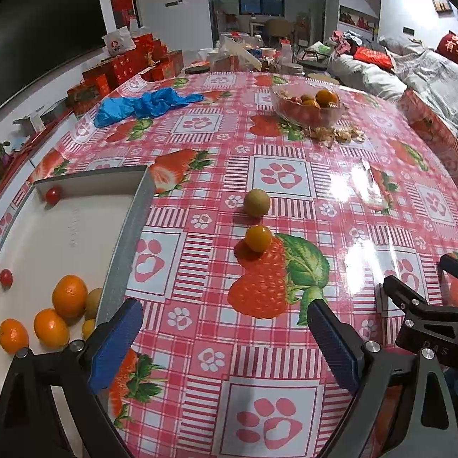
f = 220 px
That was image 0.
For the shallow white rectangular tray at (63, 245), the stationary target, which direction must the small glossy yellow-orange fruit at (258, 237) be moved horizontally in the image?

Left.

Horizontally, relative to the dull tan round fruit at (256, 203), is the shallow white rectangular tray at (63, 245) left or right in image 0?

Left.

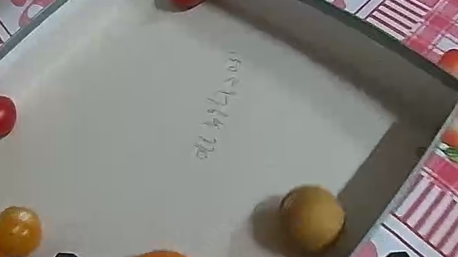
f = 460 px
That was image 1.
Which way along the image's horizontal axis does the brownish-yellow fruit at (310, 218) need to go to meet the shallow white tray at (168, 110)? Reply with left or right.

Left.

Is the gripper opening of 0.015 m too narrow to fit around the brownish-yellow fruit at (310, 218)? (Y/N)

Y.

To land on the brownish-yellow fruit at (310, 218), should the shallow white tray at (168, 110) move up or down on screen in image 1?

Down.

